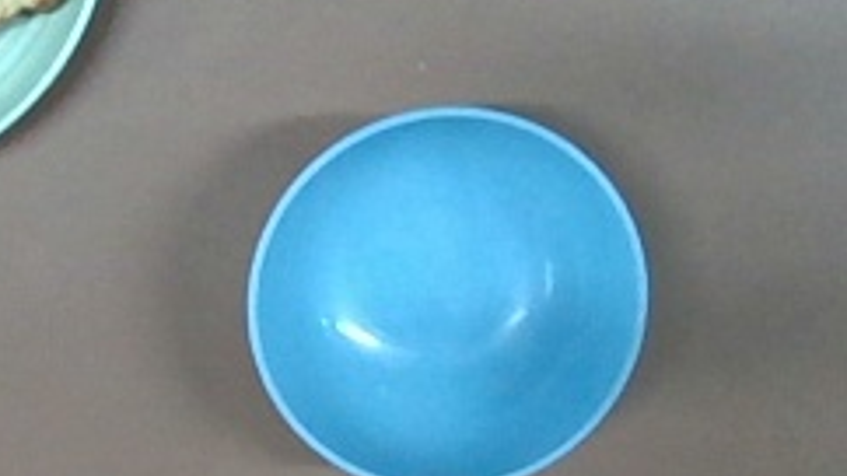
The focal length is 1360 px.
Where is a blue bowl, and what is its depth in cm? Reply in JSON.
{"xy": [449, 271], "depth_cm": 49.8}
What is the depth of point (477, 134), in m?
0.457
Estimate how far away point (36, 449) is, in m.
0.531
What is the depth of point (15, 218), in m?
0.508
